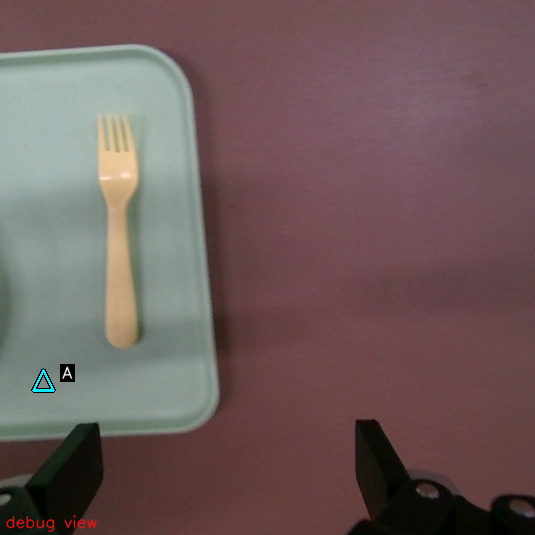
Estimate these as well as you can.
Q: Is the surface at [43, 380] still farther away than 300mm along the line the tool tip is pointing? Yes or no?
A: no
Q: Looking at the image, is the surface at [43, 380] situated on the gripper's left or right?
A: left
